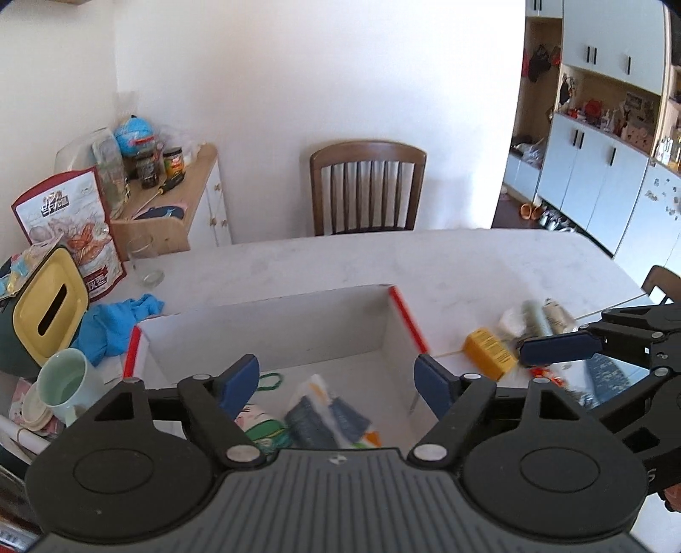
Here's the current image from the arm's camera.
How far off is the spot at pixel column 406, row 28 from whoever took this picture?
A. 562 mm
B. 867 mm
B.
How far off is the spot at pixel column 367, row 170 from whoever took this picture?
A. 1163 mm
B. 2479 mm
A.
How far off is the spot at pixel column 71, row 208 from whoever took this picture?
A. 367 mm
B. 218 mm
A.
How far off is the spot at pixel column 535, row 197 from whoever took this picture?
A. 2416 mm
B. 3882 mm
A.
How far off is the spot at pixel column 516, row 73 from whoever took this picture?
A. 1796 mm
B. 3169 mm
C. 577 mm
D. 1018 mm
D.
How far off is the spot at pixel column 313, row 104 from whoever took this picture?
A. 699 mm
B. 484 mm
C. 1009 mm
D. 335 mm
C.
